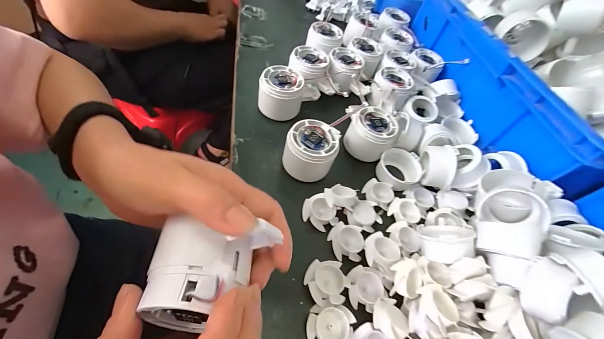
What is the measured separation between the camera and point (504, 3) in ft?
1.357

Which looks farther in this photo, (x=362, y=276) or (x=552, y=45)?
(x=552, y=45)

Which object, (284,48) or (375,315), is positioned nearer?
(375,315)

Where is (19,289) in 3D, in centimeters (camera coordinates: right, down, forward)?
(-20.5, 8.7, 19.5)

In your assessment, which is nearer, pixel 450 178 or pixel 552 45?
pixel 450 178

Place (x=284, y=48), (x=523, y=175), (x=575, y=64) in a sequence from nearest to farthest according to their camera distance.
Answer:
(x=523, y=175) → (x=575, y=64) → (x=284, y=48)

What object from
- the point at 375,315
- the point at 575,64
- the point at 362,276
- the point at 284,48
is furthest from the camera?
the point at 284,48

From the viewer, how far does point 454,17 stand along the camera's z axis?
0.441m

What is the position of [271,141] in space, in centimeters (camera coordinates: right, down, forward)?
(-3.9, -3.6, 34.8)

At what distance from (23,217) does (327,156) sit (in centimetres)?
26.6

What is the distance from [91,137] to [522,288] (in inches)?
13.95

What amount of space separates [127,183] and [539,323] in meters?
0.339

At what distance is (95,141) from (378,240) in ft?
0.840

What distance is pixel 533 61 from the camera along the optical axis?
15.42 inches

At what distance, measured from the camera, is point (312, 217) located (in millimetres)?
284

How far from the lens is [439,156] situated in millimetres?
326

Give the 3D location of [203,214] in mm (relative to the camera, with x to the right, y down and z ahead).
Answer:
(-51, 23, 140)

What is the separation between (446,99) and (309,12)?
33.5cm

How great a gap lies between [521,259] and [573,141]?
0.157m

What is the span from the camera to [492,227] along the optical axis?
257 mm

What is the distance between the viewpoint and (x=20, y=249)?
0.204 meters

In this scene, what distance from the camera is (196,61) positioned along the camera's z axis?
64.7 centimetres

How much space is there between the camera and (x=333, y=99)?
0.402 m
